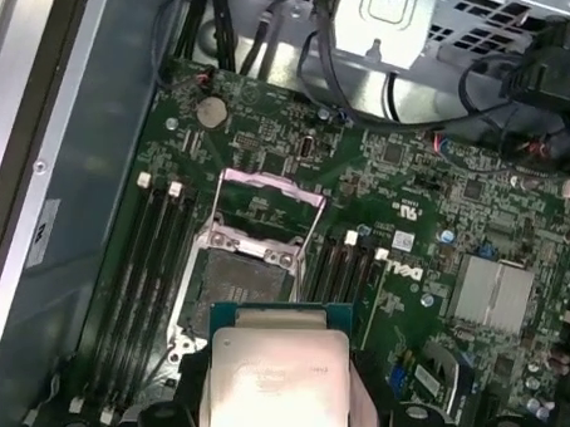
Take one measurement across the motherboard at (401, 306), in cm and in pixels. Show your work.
True size ~ 30.4 cm
Edges: (116, 223), (561, 354)
Apparent size = sqrt((561 - 116)**2 + (354 - 223)**2) = 464 px
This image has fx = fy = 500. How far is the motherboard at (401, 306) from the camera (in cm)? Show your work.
Depth = focal length * true size / apparent size = 500 * 30.4 / 464 = 32.8 cm
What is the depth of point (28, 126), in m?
0.179
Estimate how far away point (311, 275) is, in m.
0.326
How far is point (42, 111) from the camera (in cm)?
17.9
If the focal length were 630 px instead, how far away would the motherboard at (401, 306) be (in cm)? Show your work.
Depth = focal length * true size / apparent size = 630 * 30.4 / 464 = 41.3 cm
